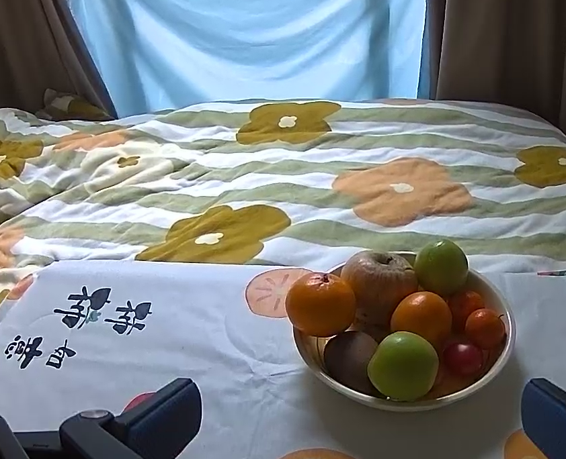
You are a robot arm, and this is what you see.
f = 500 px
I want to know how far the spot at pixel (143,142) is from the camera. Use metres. Approximately 1.369 metres
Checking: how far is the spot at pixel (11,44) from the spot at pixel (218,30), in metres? Approximately 0.829 metres
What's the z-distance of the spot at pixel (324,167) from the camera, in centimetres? Approximately 115.6 centimetres
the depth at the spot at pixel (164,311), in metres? Approximately 0.530 metres
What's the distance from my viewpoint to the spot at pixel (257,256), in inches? Approximately 34.4 inches
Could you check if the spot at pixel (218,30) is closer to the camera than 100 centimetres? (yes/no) No
